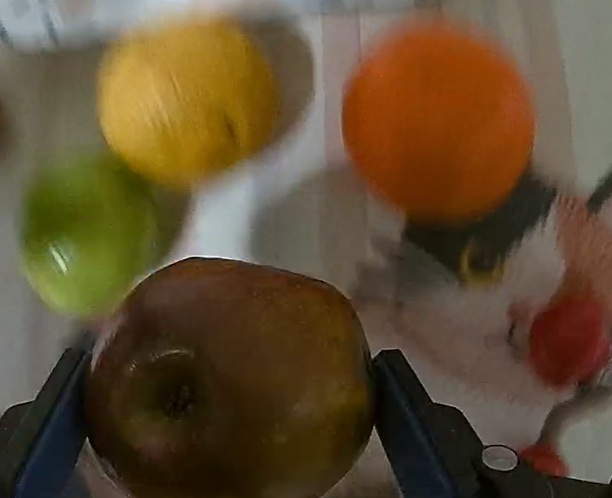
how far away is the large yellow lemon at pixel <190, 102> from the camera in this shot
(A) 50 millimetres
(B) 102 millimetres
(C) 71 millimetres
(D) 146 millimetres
D
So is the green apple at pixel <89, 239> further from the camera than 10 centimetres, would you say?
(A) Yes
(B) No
A
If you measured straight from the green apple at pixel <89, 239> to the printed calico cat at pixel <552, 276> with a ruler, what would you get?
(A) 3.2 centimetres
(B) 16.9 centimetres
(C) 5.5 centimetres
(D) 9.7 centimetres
B
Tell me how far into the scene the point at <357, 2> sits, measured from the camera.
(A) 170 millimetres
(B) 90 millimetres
A
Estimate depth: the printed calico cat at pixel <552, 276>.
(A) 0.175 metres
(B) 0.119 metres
A
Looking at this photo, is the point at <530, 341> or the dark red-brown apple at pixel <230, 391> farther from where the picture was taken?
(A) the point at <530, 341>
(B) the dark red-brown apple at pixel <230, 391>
A
